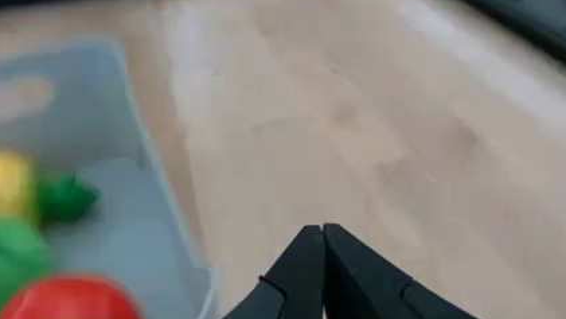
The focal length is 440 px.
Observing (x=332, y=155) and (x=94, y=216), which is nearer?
(x=94, y=216)

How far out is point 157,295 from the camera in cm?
20.6

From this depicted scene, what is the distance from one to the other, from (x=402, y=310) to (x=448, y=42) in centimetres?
36.8

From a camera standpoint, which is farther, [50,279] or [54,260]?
[54,260]

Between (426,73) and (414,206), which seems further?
(426,73)

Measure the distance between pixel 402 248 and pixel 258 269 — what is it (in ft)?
0.244

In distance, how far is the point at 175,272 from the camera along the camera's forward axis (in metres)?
0.215

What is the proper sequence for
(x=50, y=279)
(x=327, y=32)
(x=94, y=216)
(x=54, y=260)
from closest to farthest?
(x=50, y=279) → (x=54, y=260) → (x=94, y=216) → (x=327, y=32)

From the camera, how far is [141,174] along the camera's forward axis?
26.9 centimetres

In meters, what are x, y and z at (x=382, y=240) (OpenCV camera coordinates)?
(0.052, 0.042, 0.228)

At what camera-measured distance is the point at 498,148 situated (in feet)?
0.914

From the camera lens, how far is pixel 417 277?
210 mm

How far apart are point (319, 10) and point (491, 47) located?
16.8 centimetres

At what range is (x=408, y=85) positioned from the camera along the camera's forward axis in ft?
1.106

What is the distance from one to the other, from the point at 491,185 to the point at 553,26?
0.639 feet

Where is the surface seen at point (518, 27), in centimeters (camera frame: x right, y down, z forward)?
(20.5, -11.5, 38.3)

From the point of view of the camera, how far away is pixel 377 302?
0.066 m

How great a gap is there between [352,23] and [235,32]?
0.368ft

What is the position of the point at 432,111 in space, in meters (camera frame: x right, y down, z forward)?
(0.105, -0.034, 0.311)

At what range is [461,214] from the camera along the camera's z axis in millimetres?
238

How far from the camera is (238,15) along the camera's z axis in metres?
0.447

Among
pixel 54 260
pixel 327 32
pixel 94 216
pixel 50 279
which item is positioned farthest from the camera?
pixel 327 32

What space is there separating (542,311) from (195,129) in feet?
0.742
